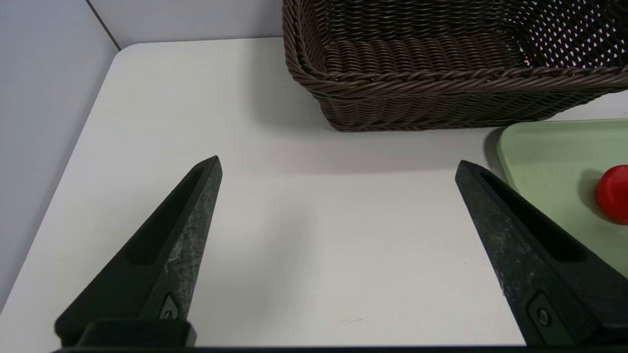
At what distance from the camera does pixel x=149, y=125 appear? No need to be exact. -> roughly 342 mm
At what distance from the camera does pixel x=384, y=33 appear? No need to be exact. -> roughly 377 mm
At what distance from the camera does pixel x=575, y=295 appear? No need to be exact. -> roughly 67 mm
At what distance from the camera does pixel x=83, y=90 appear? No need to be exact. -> roughly 354 mm
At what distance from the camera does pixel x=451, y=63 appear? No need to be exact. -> roughly 357 mm
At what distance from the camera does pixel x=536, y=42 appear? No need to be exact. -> roughly 343 mm
